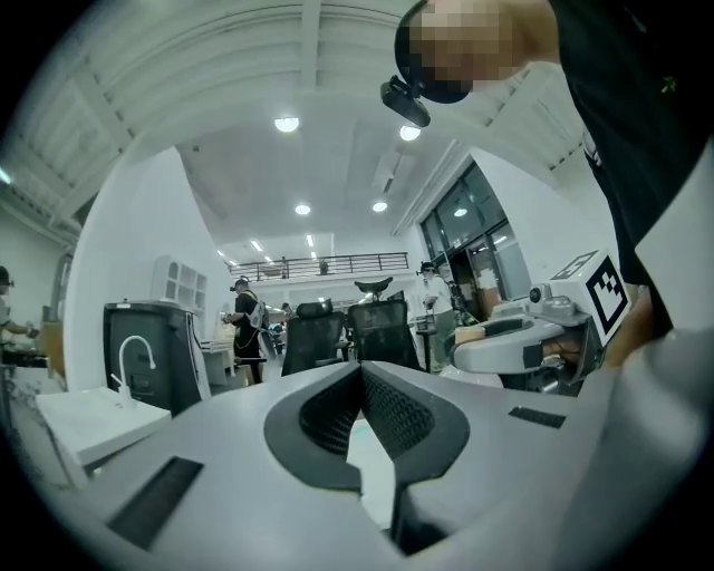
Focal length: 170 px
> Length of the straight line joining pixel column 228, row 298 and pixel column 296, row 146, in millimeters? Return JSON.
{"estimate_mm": 4230}
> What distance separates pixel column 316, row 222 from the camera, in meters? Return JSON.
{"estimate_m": 6.696}
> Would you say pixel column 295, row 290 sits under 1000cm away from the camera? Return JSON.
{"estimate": true}
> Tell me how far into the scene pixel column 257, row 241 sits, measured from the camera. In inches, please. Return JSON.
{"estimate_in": 261.3}
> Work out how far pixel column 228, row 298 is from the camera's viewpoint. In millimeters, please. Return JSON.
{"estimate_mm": 3274}
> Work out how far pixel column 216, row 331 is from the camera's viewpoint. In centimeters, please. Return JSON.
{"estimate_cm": 258.6}
